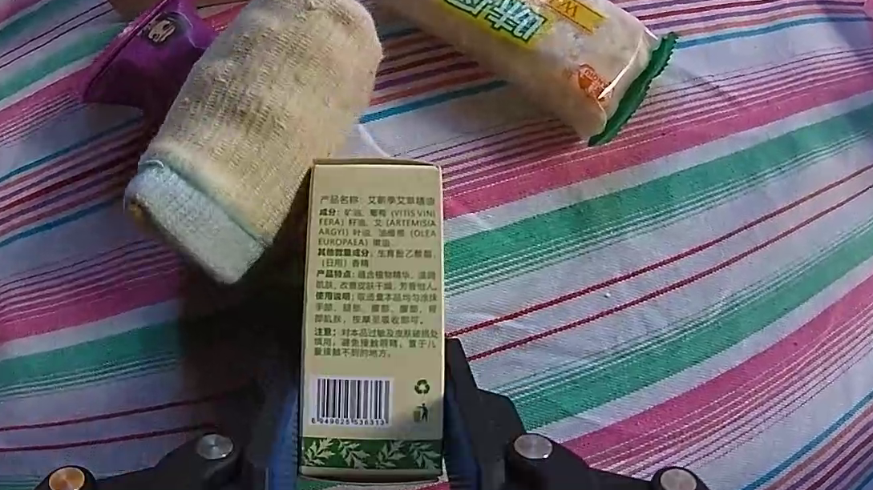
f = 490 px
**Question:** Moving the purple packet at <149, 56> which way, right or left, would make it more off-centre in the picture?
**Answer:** left

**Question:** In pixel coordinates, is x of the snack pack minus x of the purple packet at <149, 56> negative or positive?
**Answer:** positive

